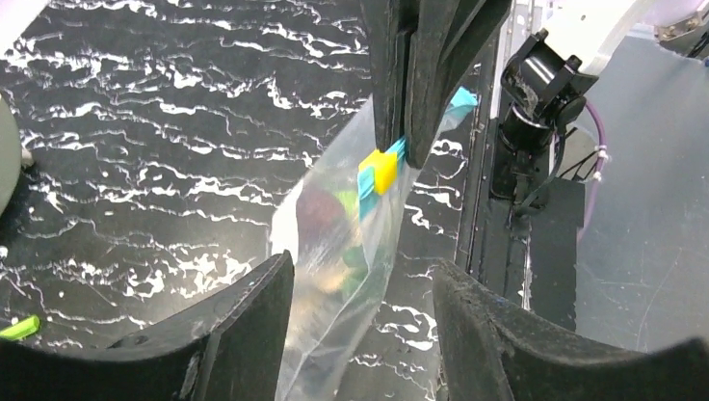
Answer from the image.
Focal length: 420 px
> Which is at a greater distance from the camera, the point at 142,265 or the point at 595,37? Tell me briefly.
The point at 142,265 is farther.
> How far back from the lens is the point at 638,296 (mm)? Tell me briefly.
Roughly 438 mm.
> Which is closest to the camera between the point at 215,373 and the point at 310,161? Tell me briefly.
The point at 215,373 is in front.
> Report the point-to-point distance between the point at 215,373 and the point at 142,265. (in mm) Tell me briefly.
About 441 mm.
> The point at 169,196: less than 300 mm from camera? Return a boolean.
false
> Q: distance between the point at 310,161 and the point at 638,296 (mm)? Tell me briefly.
That's roughly 407 mm.
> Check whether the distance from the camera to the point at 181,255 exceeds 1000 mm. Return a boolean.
false
